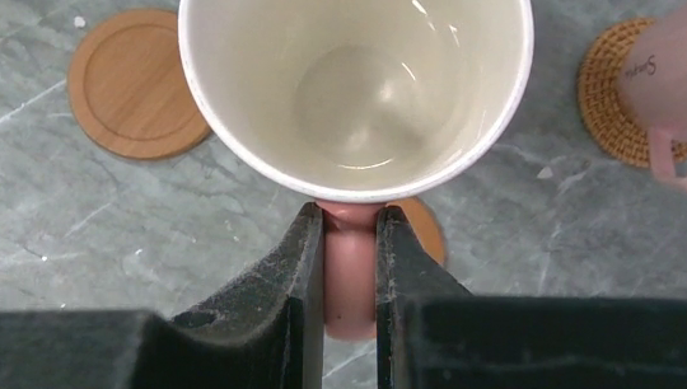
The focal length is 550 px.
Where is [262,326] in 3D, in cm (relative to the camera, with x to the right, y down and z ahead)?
(-0.9, 1.5, 6.6)

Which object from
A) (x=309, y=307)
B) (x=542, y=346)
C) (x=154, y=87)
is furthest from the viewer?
(x=154, y=87)

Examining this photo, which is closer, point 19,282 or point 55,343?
point 55,343

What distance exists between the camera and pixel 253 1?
0.476ft

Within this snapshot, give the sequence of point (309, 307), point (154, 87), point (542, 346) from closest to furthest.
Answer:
point (542, 346), point (309, 307), point (154, 87)

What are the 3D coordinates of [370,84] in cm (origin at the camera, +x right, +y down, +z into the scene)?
(1.0, -3.9, 19.2)

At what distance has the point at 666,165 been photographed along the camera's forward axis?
27.9cm

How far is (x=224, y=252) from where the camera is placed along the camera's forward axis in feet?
1.09

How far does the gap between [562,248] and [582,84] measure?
10.5 cm

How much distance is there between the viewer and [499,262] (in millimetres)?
339

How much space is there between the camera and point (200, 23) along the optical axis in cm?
12.7

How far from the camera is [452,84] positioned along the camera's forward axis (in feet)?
0.55

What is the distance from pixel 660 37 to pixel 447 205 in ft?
0.50

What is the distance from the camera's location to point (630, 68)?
0.30 metres

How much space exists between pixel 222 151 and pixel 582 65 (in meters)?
0.23

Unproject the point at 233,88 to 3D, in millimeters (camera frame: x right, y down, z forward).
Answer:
(-28, -27, 140)

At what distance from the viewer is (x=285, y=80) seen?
178 millimetres

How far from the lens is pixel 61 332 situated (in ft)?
0.12

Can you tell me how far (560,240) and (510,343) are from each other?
334mm

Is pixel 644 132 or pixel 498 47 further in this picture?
pixel 644 132

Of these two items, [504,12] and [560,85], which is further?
[560,85]

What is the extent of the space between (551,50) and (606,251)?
0.436ft

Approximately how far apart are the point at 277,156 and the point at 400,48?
0.07m
